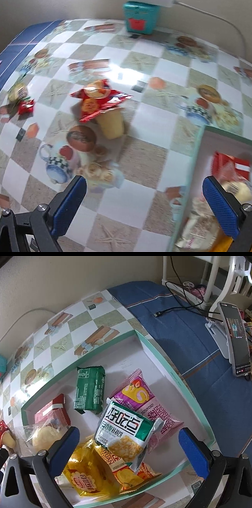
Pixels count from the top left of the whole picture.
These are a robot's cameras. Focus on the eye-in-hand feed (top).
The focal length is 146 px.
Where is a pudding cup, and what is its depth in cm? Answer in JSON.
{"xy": [106, 116], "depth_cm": 18.3}
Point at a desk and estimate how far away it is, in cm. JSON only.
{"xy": [144, 161], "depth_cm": 20.5}
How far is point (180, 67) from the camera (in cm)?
27.1
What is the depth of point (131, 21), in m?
0.275
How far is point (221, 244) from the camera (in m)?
0.147
